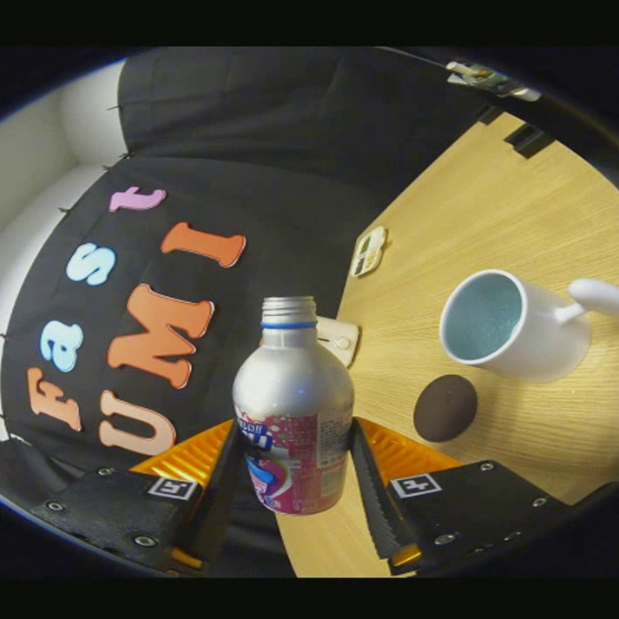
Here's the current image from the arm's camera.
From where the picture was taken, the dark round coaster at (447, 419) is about 0.203 m away.
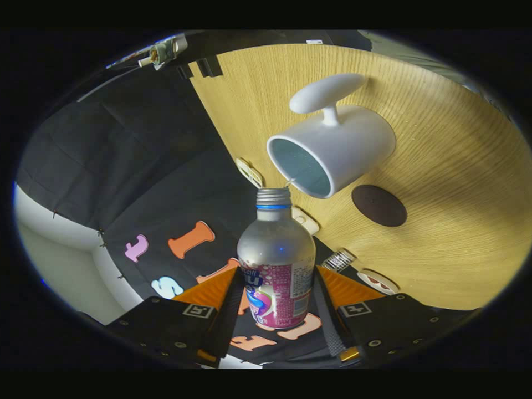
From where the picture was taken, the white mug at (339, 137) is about 0.092 m away.
